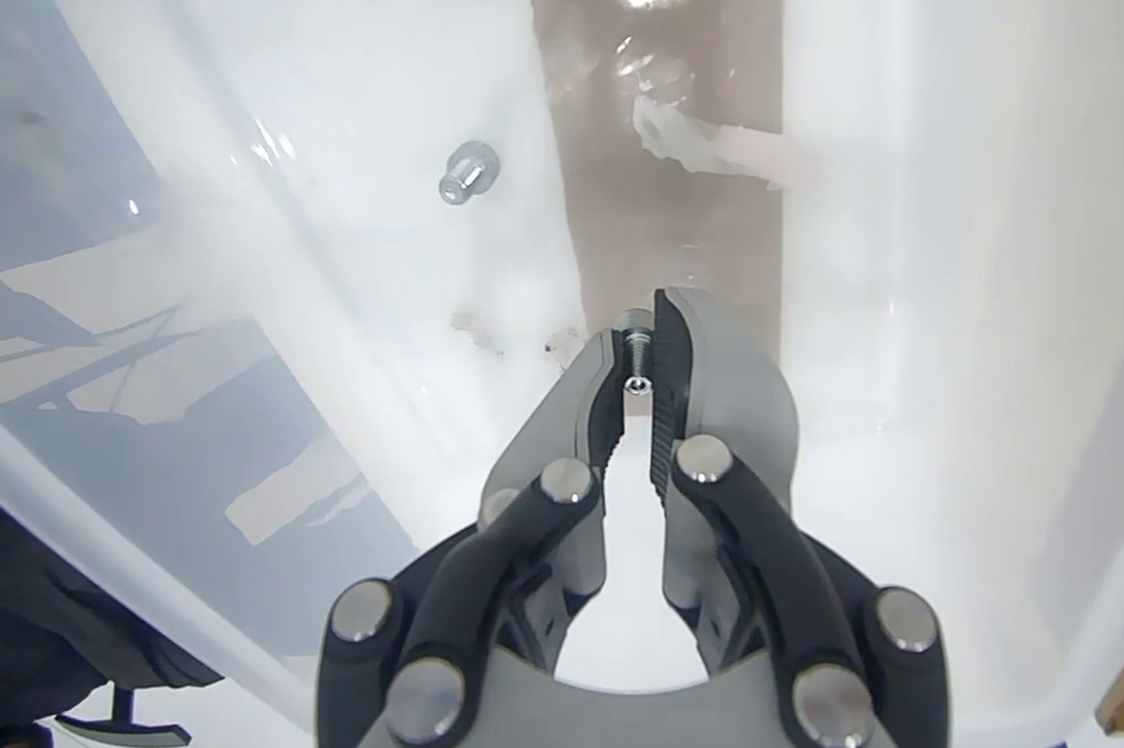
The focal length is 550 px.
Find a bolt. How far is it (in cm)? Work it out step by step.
Position in the image: (470, 175)
Endpoints: (442, 199), (493, 148)
Size in the image = √((493 − 442)² + (199 − 148)²) = 72 px
Physical size ≈ 2.0 cm
Depth = focal length × physical size ÷ size in the image = 550 × 2.0 ÷ 72 = 15.3 cm
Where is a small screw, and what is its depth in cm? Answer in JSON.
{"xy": [638, 359], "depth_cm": 12.5}
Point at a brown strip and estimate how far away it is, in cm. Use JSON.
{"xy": [675, 33], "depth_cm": 13.2}
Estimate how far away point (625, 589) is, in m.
0.276
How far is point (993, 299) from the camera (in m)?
0.171
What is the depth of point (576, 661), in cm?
32.5
